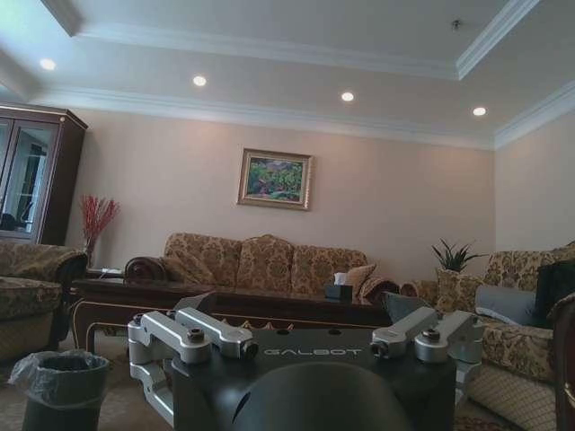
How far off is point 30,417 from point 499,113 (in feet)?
14.198

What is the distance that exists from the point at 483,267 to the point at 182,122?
3650 mm

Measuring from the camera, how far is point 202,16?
277.1 centimetres

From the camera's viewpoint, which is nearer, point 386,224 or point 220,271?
point 220,271

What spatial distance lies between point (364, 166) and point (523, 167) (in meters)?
1.609

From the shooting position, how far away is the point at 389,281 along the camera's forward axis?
2.762 metres

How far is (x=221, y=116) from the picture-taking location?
3938 mm

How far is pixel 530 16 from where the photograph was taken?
2.347 metres

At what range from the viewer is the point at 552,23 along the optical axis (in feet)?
7.886

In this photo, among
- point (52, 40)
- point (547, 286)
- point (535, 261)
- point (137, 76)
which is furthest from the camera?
point (137, 76)

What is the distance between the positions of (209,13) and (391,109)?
2052 mm

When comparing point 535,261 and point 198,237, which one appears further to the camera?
point 198,237

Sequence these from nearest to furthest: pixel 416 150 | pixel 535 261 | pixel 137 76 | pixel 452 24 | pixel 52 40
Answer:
pixel 535 261, pixel 452 24, pixel 52 40, pixel 137 76, pixel 416 150

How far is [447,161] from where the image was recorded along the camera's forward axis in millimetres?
4017

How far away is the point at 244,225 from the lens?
3.755 m

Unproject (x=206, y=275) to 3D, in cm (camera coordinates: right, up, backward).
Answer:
(-65.2, -48.6, -295.5)

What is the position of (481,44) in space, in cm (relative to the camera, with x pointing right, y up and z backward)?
(157.1, 138.1, -275.9)

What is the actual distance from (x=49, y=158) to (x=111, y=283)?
2.461 metres

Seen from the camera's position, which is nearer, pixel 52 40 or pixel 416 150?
pixel 52 40

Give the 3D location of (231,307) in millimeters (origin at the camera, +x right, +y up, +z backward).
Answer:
(-247, -425, -1654)

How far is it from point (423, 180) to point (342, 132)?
1068 millimetres

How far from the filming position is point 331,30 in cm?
279.9

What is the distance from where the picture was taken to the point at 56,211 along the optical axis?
340.7cm
